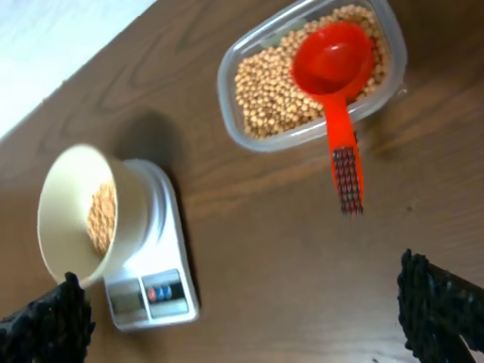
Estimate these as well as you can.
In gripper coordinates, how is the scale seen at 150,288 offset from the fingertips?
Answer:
left 4.2 inches; down 9.1 inches; forward 9.9 inches
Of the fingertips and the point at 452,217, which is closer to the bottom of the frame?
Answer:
the fingertips
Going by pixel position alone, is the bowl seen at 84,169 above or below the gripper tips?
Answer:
above
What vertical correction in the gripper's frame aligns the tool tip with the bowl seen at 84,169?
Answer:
down 3.9 inches
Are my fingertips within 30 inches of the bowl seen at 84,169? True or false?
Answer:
true
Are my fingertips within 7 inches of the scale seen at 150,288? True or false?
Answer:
false
